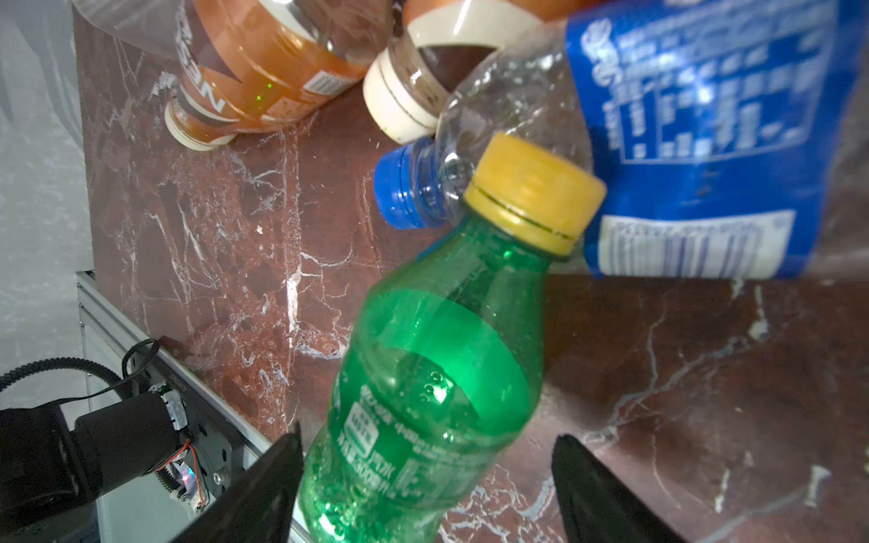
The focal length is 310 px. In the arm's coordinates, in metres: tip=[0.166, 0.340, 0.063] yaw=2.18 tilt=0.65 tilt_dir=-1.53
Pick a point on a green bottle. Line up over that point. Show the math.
Green bottle: at (437, 377)
Spot straight below the gripper: (420, 448)
Gap right in the image ≈ 0.013 m
Gap up in the image ≈ 0.029 m
Image right, in the arm's axes = (cos(yaw), sin(yaw)) = (cos(2.18), sin(2.18)) = (-0.572, 0.820)
Image up, in the arm's axes = (-sin(yaw), cos(yaw)) = (-0.820, -0.572)
Move = gap right × image right + gap up × image up = 0.013 × (-0.572, 0.820) + 0.029 × (-0.820, -0.572) = (-0.031, -0.006) m
New position = tip + move = (0.166, 0.340) + (-0.031, -0.006) = (0.135, 0.334) m
Length of the move = √((-0.031)² + (-0.006)²) = 0.032 m
Already lined up (within 0.02 m)? 0.032 ≥ 0.02, so no
